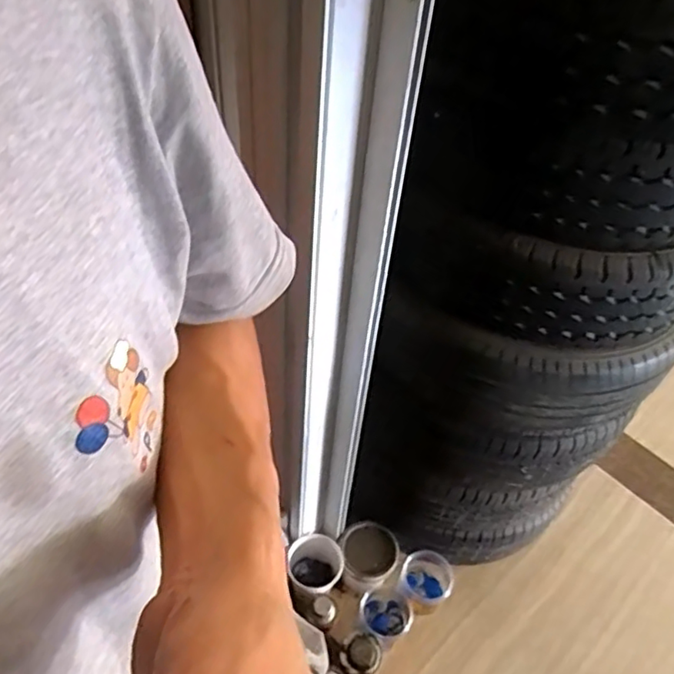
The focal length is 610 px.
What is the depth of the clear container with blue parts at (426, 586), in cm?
134.1
